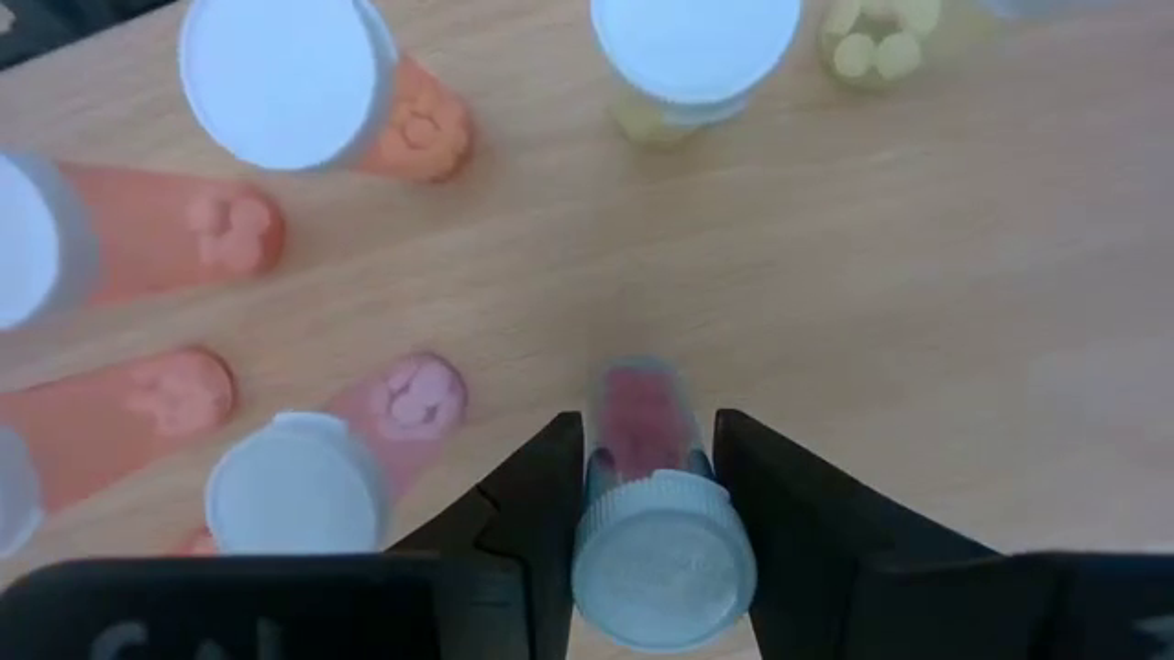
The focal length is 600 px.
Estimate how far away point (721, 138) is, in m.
0.135
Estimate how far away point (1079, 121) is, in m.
0.131
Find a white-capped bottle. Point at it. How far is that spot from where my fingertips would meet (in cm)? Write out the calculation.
Where the fingertips would meet: at (647, 439), depth ≈ 11.0 cm
White-capped bottle: at (655, 532), depth ≈ 8.0 cm
Forward = object depth - fingertip depth = 8.0 - 11.0 = -3.0 cm
Right of the fingertips ≈ -0.2 cm
Down from the fingertips ≈ 0.8 cm
Straight-line distance = √(forward² + right² + down²) = √((-3.0)² + (-0.2)² + 0.8²) = 3.1 cm
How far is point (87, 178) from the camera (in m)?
0.091
